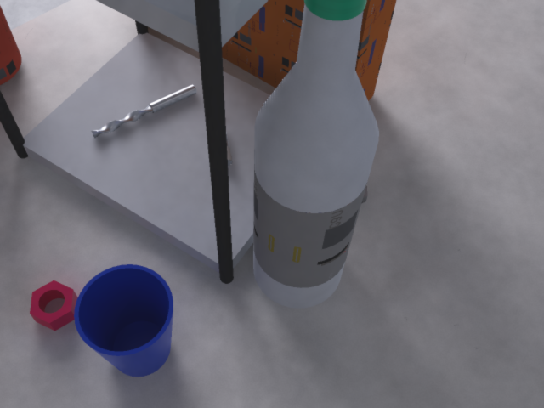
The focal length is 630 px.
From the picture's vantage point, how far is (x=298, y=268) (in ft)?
1.51

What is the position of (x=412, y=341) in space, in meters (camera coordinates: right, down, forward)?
(0.113, 0.111, 0.510)

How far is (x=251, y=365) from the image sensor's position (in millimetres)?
495

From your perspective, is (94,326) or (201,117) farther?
(201,117)

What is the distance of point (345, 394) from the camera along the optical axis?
485 millimetres

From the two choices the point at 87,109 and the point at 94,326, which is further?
the point at 87,109

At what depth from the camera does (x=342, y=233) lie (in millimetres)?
433

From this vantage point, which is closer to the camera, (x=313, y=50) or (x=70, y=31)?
(x=313, y=50)

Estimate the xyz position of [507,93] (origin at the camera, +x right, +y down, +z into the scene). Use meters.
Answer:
(0.245, -0.114, 0.657)

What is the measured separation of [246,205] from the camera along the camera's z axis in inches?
21.81

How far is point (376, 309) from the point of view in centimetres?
52.3

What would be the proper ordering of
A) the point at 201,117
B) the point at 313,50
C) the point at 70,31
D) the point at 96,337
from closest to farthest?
the point at 313,50 < the point at 96,337 < the point at 201,117 < the point at 70,31

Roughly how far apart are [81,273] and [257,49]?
0.27m

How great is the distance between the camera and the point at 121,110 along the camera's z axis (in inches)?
23.90

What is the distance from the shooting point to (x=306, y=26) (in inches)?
12.15

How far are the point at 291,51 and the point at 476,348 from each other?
310 millimetres

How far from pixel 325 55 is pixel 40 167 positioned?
0.37 m

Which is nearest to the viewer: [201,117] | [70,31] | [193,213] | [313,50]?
[313,50]

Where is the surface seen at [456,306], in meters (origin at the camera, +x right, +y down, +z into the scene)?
(0.154, 0.085, 0.527)

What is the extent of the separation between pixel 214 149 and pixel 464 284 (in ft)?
0.91

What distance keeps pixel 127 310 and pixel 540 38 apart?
0.53 meters

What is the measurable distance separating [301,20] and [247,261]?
0.711 ft

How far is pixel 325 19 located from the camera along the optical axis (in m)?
0.30
